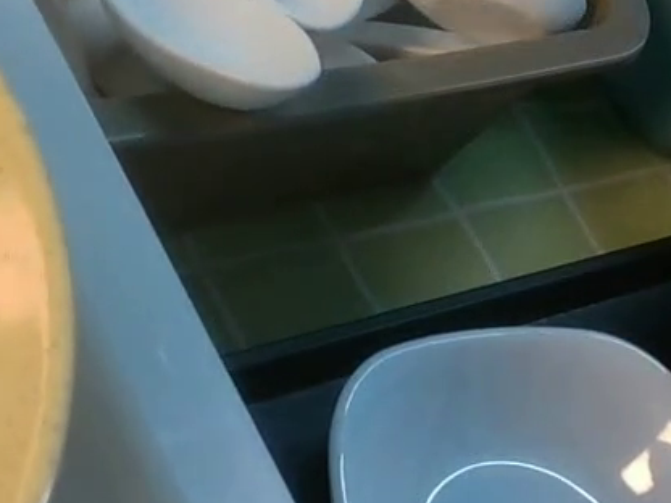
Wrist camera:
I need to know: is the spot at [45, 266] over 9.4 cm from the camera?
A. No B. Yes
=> B. Yes
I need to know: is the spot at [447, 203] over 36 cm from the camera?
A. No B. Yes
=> B. Yes
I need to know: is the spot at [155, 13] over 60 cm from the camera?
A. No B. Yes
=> A. No
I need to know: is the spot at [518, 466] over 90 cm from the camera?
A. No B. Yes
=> A. No
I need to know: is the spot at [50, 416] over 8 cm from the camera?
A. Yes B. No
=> A. Yes
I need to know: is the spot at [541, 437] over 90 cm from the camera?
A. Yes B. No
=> B. No
